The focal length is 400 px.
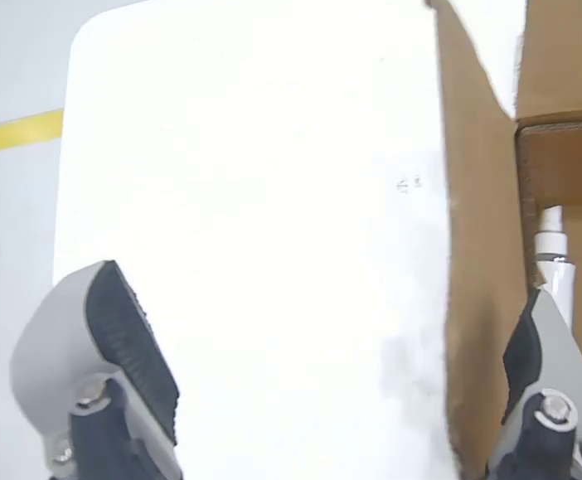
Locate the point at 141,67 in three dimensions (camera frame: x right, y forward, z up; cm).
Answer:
(-17.7, 49.9, 20.4)

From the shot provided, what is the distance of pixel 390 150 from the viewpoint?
0.39 metres

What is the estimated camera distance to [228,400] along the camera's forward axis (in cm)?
37.8

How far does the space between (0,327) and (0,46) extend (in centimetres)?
99.5

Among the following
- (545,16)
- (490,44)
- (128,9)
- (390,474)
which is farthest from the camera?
(128,9)

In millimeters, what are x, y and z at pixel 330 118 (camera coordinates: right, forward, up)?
(41, 414, 124)

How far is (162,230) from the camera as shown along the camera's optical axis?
44.1cm

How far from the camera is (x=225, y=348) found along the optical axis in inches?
15.43

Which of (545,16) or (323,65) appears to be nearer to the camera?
(545,16)

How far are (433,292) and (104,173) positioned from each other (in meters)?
0.39

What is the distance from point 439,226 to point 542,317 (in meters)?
0.27

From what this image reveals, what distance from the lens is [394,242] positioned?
1.209ft

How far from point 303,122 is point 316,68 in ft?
0.20

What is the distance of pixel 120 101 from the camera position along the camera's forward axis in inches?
19.52

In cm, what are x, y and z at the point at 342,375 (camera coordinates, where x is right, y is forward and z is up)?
(4.7, 35.5, -12.4)

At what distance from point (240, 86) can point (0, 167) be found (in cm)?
126.8

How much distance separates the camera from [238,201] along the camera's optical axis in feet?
1.39

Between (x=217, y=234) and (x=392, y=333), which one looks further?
(x=217, y=234)

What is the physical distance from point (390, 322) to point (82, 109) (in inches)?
17.42

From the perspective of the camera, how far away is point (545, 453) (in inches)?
2.58

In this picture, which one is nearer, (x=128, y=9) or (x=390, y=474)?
(x=390, y=474)

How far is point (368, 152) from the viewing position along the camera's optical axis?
0.40m

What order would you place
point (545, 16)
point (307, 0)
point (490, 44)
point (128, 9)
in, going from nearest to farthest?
1. point (545, 16)
2. point (490, 44)
3. point (307, 0)
4. point (128, 9)
